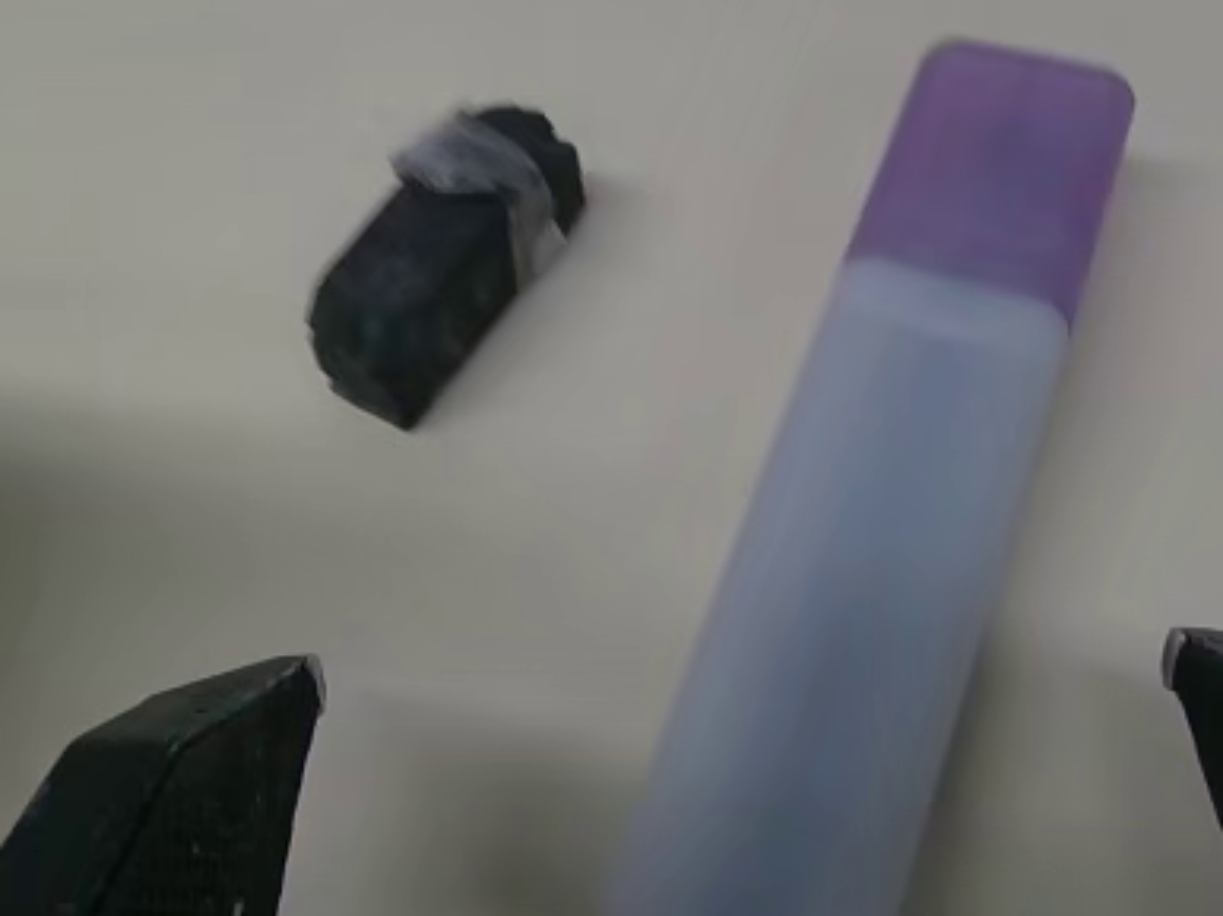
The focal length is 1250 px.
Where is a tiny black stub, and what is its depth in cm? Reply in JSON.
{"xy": [441, 261], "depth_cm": 14.4}
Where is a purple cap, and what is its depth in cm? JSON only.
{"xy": [996, 175], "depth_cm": 14.1}
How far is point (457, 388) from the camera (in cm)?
15.6
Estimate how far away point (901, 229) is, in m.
0.140
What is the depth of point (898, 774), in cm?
11.3
